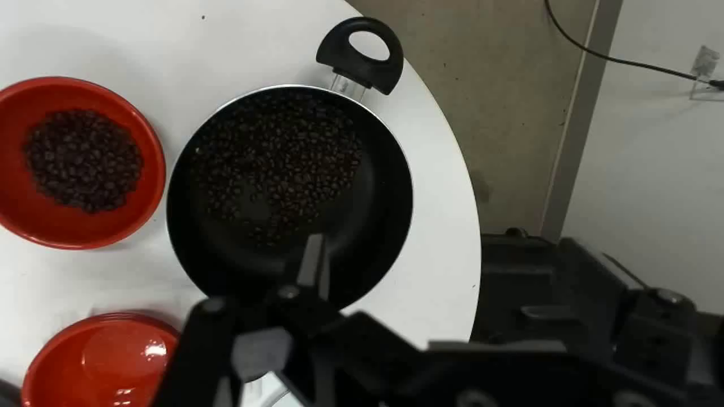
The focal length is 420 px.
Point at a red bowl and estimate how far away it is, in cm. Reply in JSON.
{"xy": [59, 226], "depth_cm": 41.2}
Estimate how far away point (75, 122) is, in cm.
41.2
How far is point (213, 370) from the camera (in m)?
0.088
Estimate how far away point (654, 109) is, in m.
1.212
